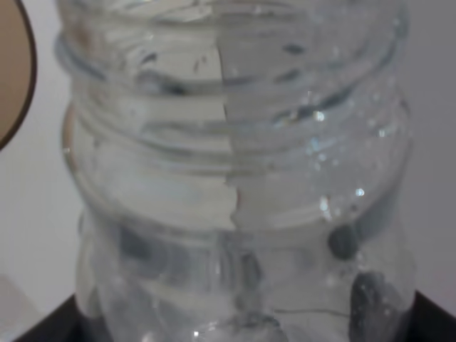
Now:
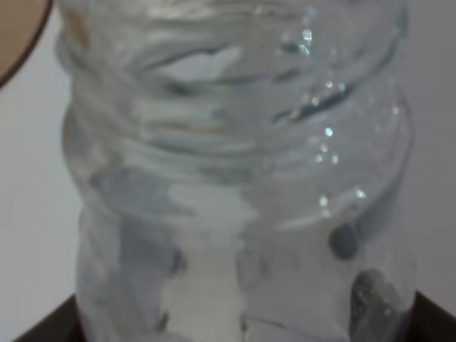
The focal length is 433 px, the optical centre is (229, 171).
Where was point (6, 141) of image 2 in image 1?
[66, 188]
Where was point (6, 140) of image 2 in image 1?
[66, 187]
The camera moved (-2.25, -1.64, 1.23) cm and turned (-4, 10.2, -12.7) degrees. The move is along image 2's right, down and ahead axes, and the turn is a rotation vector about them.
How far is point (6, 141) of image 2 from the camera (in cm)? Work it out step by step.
Same point in image 1: (66, 188)
Lens distortion: small
With the camera's turn undone = (66, 188) rotated by (4, -10.2, 12.7) degrees = (-26, 109)
Disparity in x = -26 - 6 = -32 px
Pixels from centre = -26 - 229 = -255 px
Depth = (focal length * move right - pixels from centre * move ahead) / disparity = (433 * (-2.25) - (-255) * 1.23) / (-32) = (-974.25 - (-313.65)) / (-32) = -660.6 / (-32) = 20.6 cm
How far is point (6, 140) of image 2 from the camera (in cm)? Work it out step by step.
Same point in image 1: (66, 187)
Lens distortion: small
With the camera's turn undone = (66, 187) rotated by (4, -10.2, 12.7) degrees = (-25, 108)
Disparity in y = 108 - 140 = -32 px
Pixels from centre = 108 - 171 = -63 px
Depth = (focal length * move down - pixels from centre * move ahead) / disparity = (433 * (-1.64) - (-63) * 1.23) / (-32) = (-710.12 - (-77.49)) / (-32) = -632.63 / (-32) = 19.8 cm
